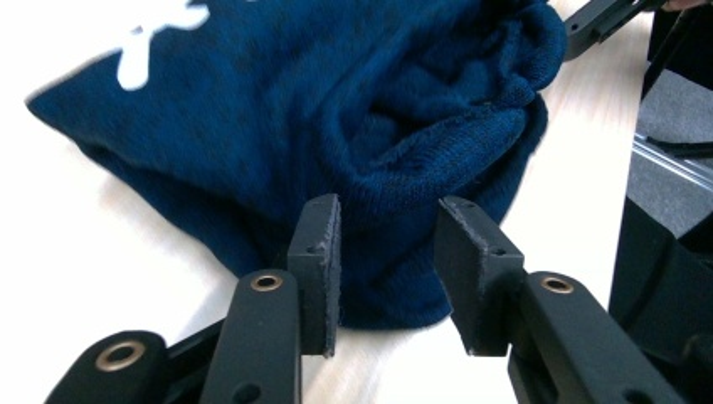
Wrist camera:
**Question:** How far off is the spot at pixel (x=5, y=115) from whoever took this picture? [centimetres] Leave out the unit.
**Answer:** 16.8

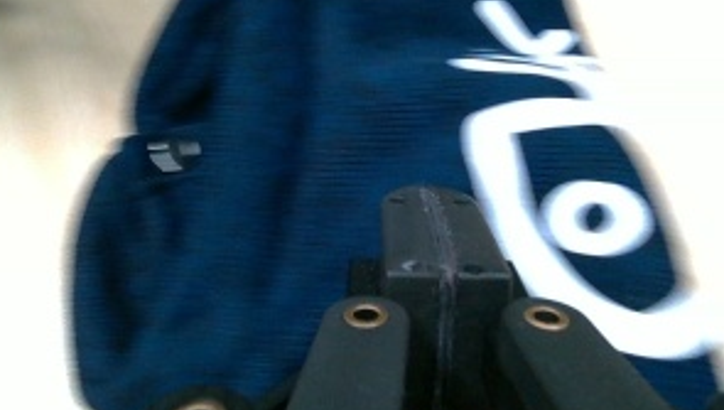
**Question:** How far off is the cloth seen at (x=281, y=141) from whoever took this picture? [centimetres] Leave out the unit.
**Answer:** 20.5

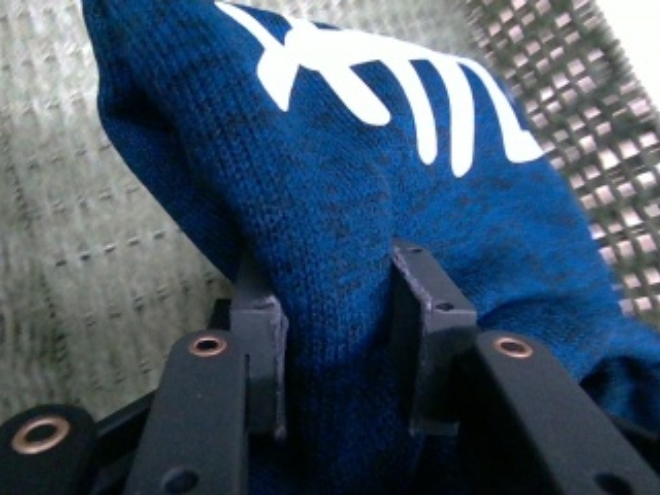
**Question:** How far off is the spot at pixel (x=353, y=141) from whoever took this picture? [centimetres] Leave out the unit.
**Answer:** 9.7

